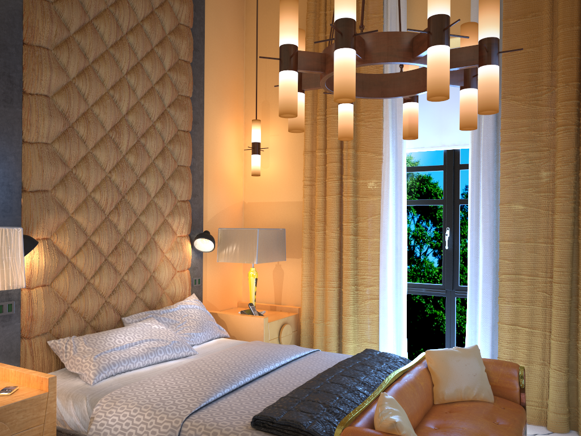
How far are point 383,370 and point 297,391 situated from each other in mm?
671

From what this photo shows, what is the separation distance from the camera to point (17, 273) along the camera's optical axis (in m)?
2.42

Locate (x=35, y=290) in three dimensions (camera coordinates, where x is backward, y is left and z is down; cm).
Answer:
(-304, 154, 38)

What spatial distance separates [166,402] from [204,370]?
0.40 m

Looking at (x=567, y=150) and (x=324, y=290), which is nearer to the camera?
(x=567, y=150)

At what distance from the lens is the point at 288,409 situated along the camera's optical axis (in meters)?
2.33

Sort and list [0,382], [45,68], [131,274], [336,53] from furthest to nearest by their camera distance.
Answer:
[131,274] → [45,68] → [0,382] → [336,53]

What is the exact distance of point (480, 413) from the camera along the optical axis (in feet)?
9.25

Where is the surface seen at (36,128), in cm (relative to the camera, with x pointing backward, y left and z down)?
(-303, 153, -60)

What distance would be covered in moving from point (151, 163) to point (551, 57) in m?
3.06

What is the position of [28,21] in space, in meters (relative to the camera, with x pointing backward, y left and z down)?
(-3.00, 1.56, -1.23)

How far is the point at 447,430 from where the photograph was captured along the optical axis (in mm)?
2562

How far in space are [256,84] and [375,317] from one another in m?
2.44

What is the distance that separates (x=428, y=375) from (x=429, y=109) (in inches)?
94.6

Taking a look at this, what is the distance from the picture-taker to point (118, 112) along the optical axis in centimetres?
358

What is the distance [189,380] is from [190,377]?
5 cm

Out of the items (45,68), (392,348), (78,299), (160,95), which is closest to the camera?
(45,68)

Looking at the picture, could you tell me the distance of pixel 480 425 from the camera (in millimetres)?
2642

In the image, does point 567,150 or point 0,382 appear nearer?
point 0,382

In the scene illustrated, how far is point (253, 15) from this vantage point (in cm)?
506

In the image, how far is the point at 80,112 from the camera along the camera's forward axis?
3.31 meters

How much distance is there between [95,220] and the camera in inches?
134

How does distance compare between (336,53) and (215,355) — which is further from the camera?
(215,355)
